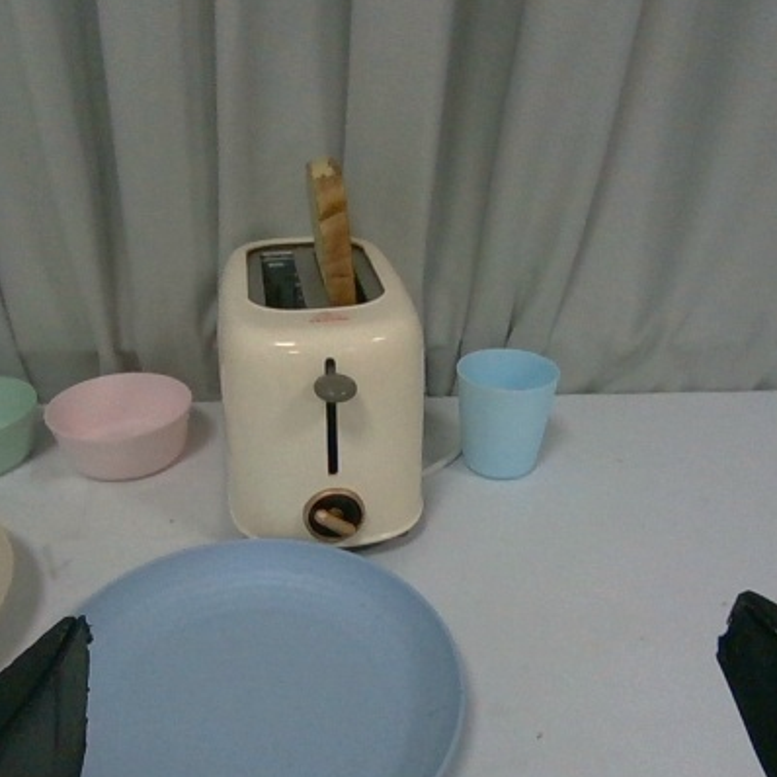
### How far ahead along the tool axis is the blue plate at (254, 721) from the TCP?
roughly 0.201 metres

### Left or right of the gripper: the blue plate at (254, 721)?
left

